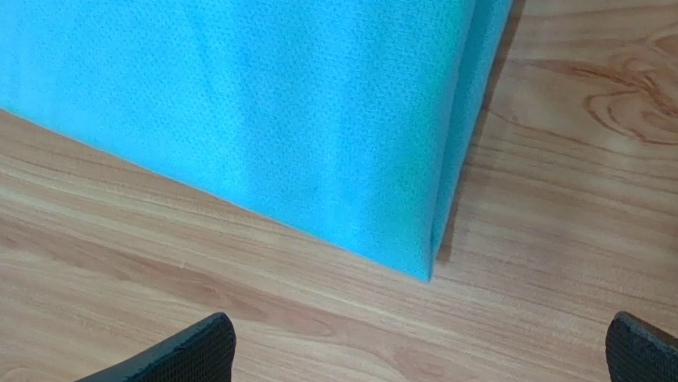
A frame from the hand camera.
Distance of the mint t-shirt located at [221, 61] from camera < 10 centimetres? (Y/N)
N
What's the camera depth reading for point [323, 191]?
roughly 19 centimetres
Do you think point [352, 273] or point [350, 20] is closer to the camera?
point [350, 20]
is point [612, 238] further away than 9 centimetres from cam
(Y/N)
Y
